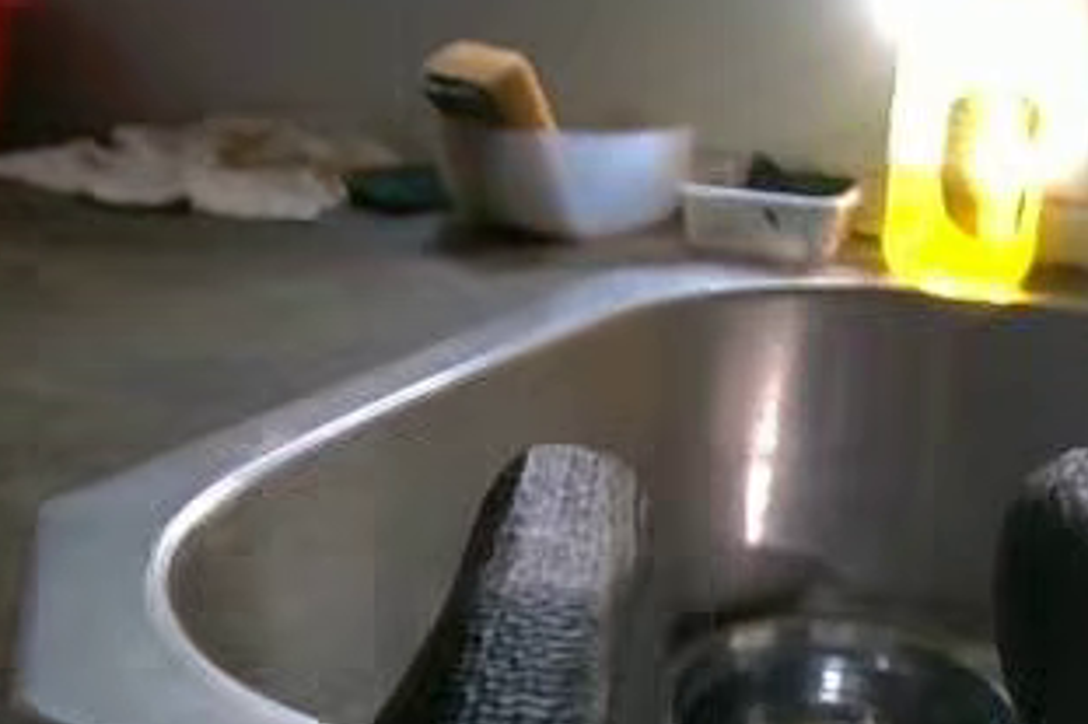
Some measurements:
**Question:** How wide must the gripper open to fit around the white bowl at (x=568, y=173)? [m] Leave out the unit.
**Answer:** 0.053

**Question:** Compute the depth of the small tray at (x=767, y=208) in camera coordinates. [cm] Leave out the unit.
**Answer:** 68.7

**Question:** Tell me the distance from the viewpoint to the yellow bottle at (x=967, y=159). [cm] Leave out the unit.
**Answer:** 65.5

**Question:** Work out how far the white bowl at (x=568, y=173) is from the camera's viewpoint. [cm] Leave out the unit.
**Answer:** 68.7

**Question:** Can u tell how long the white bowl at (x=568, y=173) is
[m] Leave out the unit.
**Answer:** 0.116

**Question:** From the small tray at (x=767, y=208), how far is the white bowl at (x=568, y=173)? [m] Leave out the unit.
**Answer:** 0.098

